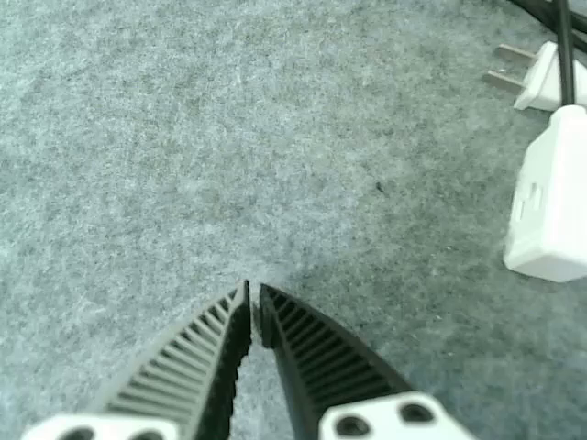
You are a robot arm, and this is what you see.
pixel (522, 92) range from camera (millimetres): 165
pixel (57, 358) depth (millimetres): 160
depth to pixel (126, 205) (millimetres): 173
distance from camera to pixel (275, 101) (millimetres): 178
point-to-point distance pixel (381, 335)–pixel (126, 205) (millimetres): 114
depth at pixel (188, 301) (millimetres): 159
